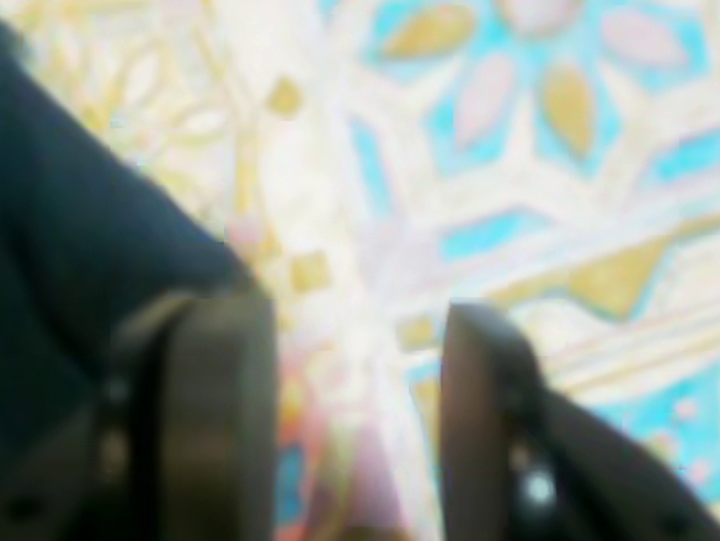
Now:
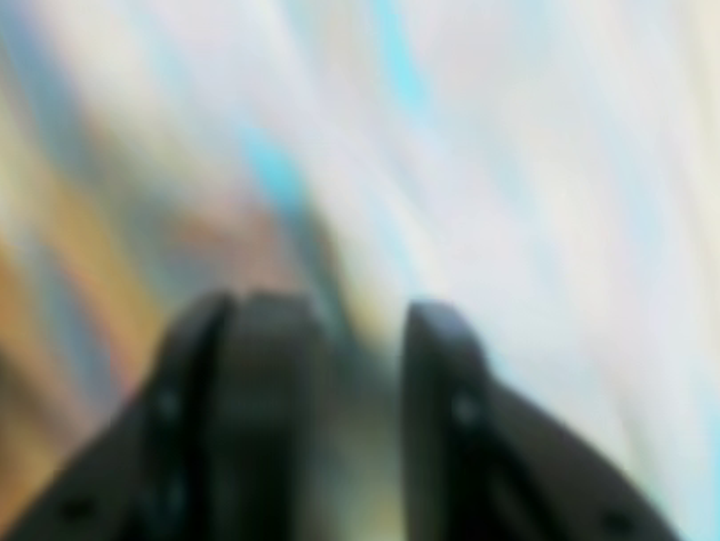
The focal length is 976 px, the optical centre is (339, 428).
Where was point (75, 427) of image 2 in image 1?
hidden
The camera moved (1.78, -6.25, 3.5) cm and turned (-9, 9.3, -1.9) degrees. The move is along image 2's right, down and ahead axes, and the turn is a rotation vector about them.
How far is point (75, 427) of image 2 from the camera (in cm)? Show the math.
Match in image 1: hidden, so can't triangulate
Depth by eye ≈ 14.3 cm
